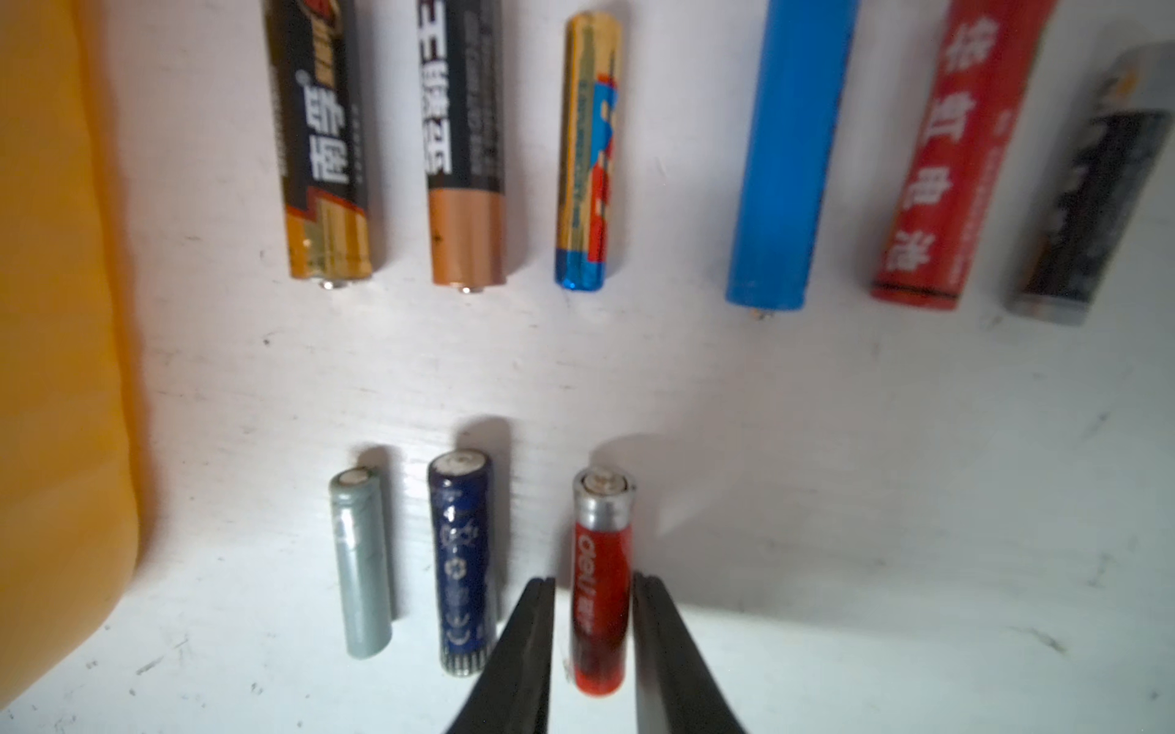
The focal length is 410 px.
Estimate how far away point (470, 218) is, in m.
0.07
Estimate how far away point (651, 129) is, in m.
0.08
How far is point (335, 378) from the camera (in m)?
0.09
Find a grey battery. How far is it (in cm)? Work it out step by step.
Position in the image: (357, 495)
Edge pixels: (353, 468), (371, 656)
Size in the image = sqrt((371 - 353)**2 + (656 - 468)**2) = 189 px
Physical size ~ 4.4 cm
Depth = focal length * physical size / size in the image = 410 * 4.4 / 189 = 9.5 cm
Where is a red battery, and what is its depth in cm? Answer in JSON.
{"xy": [993, 29], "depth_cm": 6.1}
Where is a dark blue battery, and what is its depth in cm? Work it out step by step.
Position in the image: (462, 470)
Edge pixels: (459, 450), (464, 675)
Size in the image = sqrt((464 - 459)**2 + (675 - 450)**2) = 225 px
Physical size ~ 4.9 cm
Depth = focal length * physical size / size in the image = 410 * 4.9 / 225 = 8.9 cm
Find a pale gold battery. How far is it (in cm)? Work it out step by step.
Position in the image: (467, 212)
Edge pixels: (432, 240), (504, 240)
Size in the image = 504 - 432 = 72 px
Physical size ~ 1.3 cm
Depth = focal length * physical size / size in the image = 410 * 1.3 / 72 = 7.4 cm
